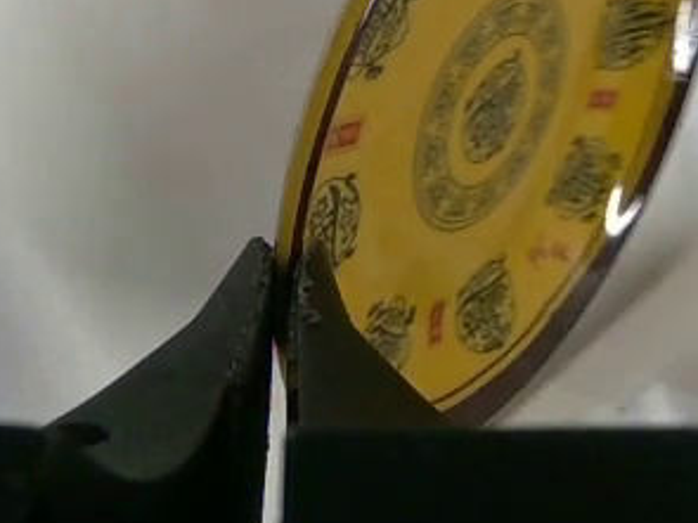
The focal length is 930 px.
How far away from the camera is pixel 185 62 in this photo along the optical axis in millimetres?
278

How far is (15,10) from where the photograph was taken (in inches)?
9.68

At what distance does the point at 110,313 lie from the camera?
284 millimetres

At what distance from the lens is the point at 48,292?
27.1cm

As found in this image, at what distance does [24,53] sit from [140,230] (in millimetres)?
64

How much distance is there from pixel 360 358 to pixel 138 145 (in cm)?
19.5

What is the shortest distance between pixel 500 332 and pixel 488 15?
74 mm

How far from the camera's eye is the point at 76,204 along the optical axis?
0.884ft

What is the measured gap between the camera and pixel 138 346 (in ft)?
0.96

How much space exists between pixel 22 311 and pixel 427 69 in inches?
6.12

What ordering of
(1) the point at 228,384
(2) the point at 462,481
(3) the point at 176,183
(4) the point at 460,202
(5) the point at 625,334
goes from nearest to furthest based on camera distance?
(2) the point at 462,481 < (1) the point at 228,384 < (4) the point at 460,202 < (3) the point at 176,183 < (5) the point at 625,334

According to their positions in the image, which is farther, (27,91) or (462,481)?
(27,91)

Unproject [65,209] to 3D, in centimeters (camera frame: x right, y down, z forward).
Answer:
(-8.2, -1.5, 26.8)

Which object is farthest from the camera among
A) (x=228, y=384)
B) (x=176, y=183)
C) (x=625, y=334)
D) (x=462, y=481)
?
(x=625, y=334)

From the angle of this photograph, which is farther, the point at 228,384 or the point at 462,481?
the point at 228,384

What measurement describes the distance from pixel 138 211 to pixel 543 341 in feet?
0.42

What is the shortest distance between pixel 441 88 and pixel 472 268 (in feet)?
0.15

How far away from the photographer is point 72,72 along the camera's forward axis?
259 millimetres

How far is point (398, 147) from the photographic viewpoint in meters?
0.17

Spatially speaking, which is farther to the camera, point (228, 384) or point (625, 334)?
point (625, 334)

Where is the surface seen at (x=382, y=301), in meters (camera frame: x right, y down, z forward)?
(0.006, 0.008, 0.186)

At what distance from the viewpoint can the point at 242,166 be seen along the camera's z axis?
298 millimetres

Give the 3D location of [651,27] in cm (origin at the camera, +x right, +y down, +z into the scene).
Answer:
(7.0, -5.4, 21.1)
